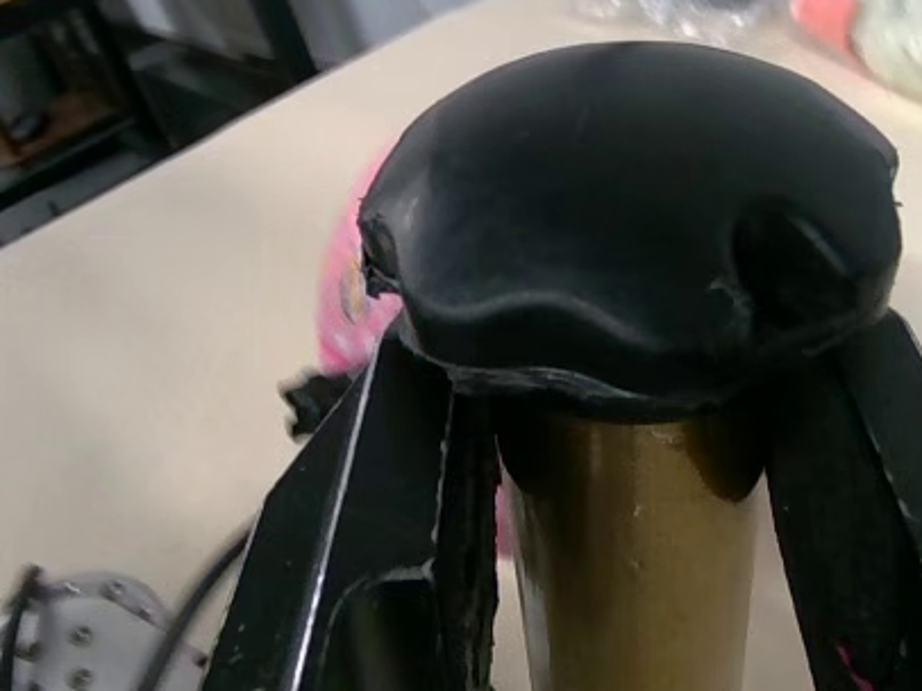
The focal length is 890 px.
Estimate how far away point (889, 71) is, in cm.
54.0
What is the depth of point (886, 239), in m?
0.066
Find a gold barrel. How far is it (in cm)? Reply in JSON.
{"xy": [632, 512], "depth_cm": 8.1}
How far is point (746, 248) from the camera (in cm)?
6.4
